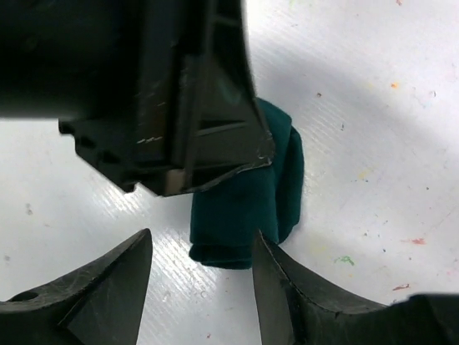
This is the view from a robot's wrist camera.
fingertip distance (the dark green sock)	42 mm.
